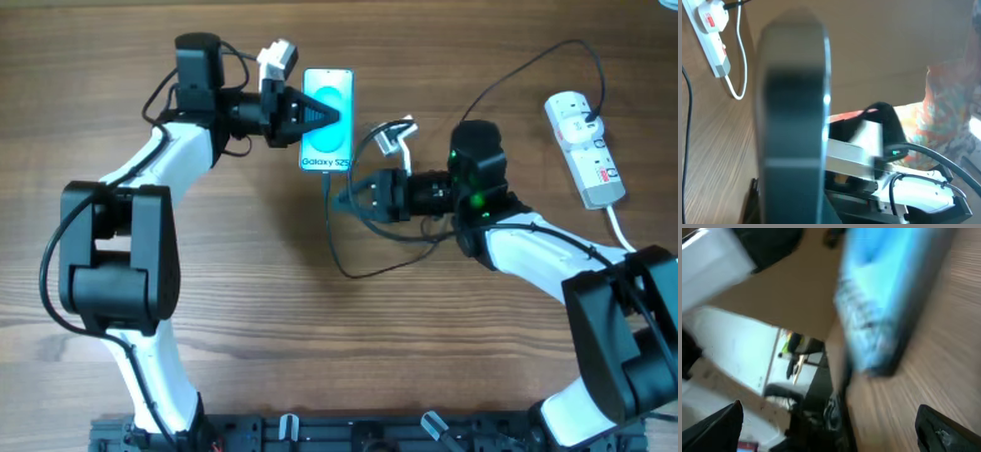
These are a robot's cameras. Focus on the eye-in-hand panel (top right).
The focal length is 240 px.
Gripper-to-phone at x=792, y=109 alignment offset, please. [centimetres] Left by 0.0 cm / up by 5.1 cm
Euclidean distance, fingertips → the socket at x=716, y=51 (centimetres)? 42.1 cm
